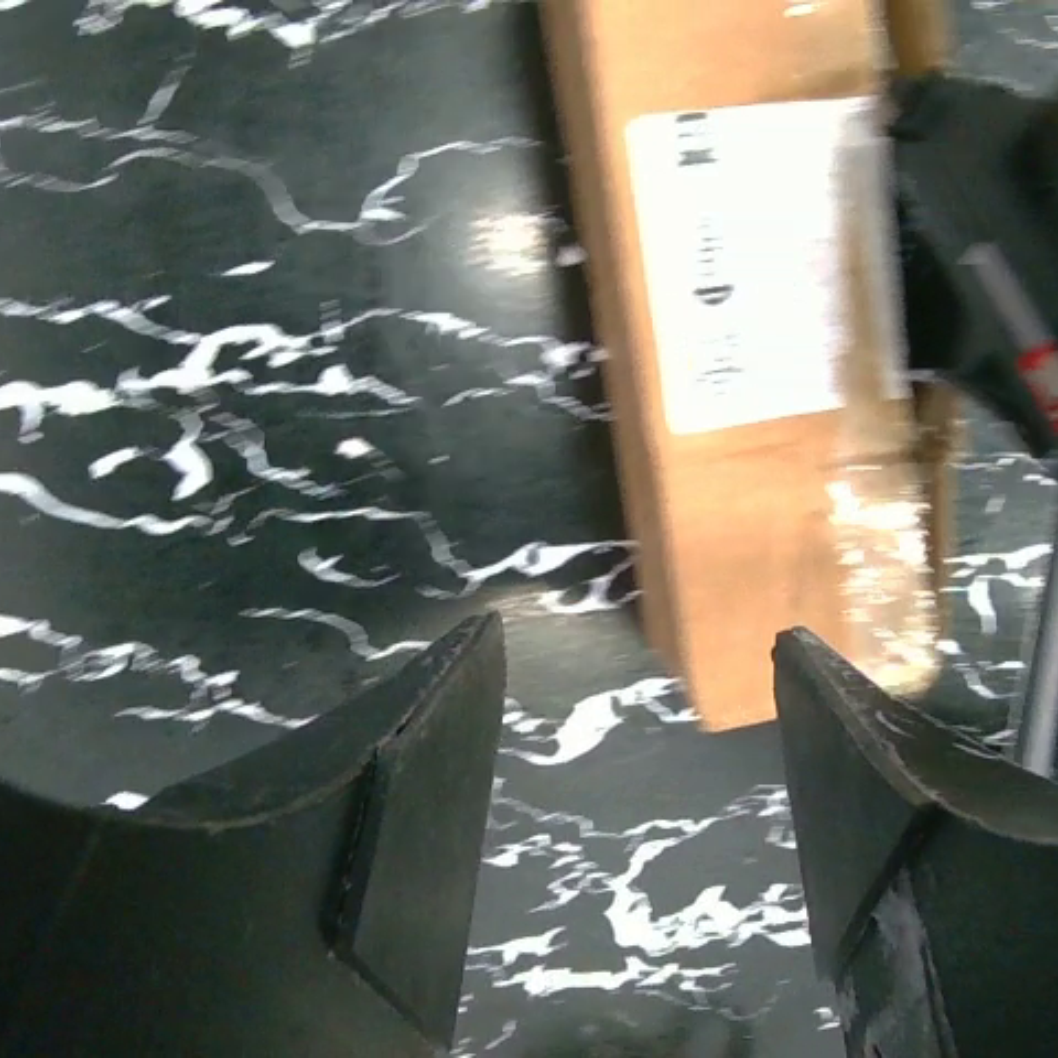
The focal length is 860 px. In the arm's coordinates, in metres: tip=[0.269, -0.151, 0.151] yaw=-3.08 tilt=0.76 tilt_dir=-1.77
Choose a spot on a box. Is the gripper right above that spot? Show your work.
Box: at (708, 115)
Spot straight below the gripper: (549, 535)
Gap right in the picture ≈ 0.030 m
Gap up in the picture ≈ 0.111 m
Picture right, in the arm's axes = (cos(yaw), sin(yaw)) = (cos(-3.08), sin(-3.08)) = (-0.998, -0.062)
Picture up, in the arm's axes = (-sin(yaw), cos(yaw)) = (0.062, -0.998)
Move = gap right · picture right + gap up · picture up = 0.030 · (-0.998, -0.062) + 0.111 · (0.062, -0.998) = (-0.023, -0.113) m
Target = tip + move = (0.269, -0.151) + (-0.023, -0.113) = (0.246, -0.264) m
Distance to move = √((-0.023)² + (-0.113)²) = 0.115 m
Lined up (within 0.02 m)? 0.115 ≥ 0.02, so no
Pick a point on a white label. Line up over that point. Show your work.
White label: at (737, 192)
Spot straight below the gripper: (549, 535)
Gap right in the picture ≈ 0.038 m
Gap up in the picture ≈ 0.094 m
Picture right, in the arm's axes = (cos(yaw), sin(yaw)) = (cos(-3.08), sin(-3.08)) = (-0.998, -0.062)
Picture up, in the arm's axes = (-sin(yaw), cos(yaw)) = (0.062, -0.998)
Move = gap right · picture right + gap up · picture up = 0.038 · (-0.998, -0.062) + 0.094 · (0.062, -0.998) = (-0.032, -0.096) m
Target = tip + move = (0.269, -0.151) + (-0.032, -0.096) = (0.237, -0.247) m
Distance to move = √((-0.032)² + (-0.096)²) = 0.101 m
Lined up before moving (within 0.02 m)? 0.101 ≥ 0.02, so no
